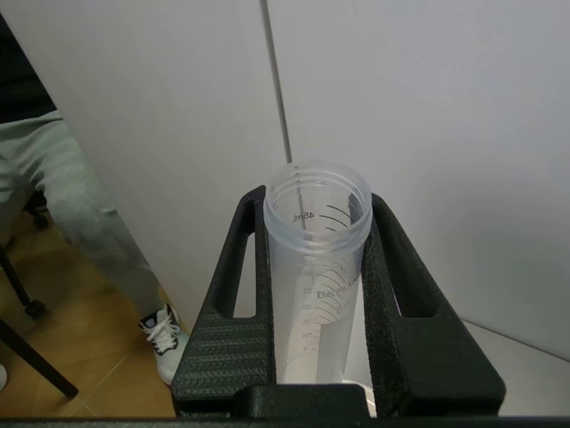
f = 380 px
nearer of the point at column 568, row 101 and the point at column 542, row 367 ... the point at column 568, row 101
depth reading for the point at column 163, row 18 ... 0.32 metres
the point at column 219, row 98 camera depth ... 0.34 metres
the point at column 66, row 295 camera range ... 1.49 metres
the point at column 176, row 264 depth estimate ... 0.74 metres
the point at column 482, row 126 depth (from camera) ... 0.23 metres
